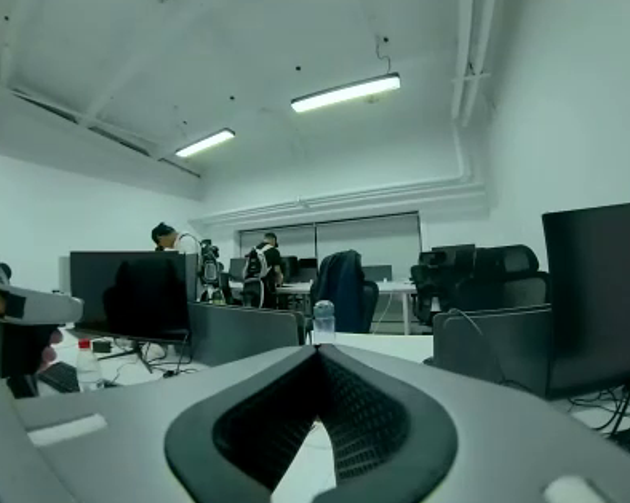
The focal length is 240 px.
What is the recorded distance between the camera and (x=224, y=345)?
0.799m

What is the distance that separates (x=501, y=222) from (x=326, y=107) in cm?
277.2

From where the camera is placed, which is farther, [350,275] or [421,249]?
[421,249]

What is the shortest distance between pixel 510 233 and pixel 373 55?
2.534m

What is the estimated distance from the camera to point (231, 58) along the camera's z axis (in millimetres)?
2165

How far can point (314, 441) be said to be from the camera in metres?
0.470

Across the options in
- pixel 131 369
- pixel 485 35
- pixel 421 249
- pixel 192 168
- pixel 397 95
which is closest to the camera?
pixel 131 369

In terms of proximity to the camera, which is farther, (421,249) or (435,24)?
(421,249)

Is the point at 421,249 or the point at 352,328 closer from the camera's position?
the point at 352,328

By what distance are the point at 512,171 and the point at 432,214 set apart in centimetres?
135.9

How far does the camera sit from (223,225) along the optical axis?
4.947 m

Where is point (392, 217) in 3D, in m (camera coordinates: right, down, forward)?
(1.221, -0.517, 3.639)

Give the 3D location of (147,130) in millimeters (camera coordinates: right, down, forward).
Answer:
(-2940, -2059, 3383)

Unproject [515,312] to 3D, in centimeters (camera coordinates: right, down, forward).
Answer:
(45.3, 14.8, 44.9)

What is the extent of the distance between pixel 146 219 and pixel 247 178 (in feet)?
6.713

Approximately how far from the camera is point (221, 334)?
0.805 m

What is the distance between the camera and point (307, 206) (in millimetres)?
3721

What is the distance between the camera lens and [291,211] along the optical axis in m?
3.937

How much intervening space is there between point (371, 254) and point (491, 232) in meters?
1.801

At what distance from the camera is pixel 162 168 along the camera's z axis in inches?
162.68

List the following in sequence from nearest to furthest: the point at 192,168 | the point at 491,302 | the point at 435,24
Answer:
the point at 491,302
the point at 435,24
the point at 192,168

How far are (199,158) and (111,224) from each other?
223.9 cm

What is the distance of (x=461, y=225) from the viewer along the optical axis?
3061 millimetres
